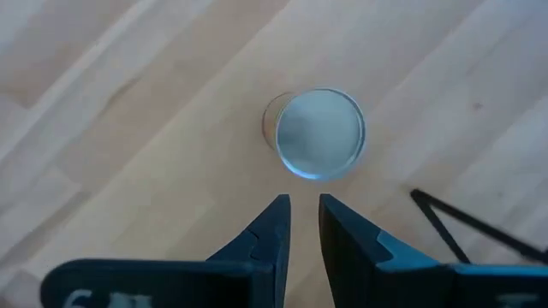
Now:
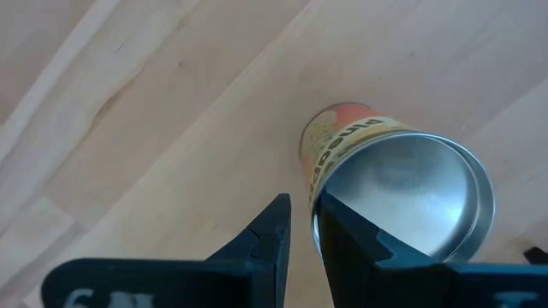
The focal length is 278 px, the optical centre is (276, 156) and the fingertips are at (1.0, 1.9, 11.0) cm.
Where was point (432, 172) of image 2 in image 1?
[341, 131]
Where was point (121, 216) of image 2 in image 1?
[122, 181]
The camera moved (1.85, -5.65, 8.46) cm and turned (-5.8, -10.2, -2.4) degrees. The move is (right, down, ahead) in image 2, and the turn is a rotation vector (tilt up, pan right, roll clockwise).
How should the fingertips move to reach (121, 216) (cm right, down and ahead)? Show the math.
Match in image 1: (122, 181)
Lens distortion: small
Corrected for the turn = (122, 181) rotated by (5.8, 10.2, 2.4) degrees = (182, 147)
Disparity in y = 147 - 216 = -69 px
Pixels from centre = 147 - 156 = -9 px
Depth = (focal length × move down - pixels from centre × move ahead) / disparity = (278 × (-5.65) - (-9) × 8.46) / (-69) = (-1570.7 - (-76.14)) / (-69) = -1494.56 / (-69) = 21.7 cm
Right of the camera ≈ -12.3 cm
Down from the camera ≈ 4.7 cm
From the fingertips = (right, down, depth) - fingertips = (-12.3, 4.7, 21.7) - (1.0, 1.9, 11.0) = (-13.3, 2.8, 10.7) cm
If I closed now, would that point be between the fingertips? no
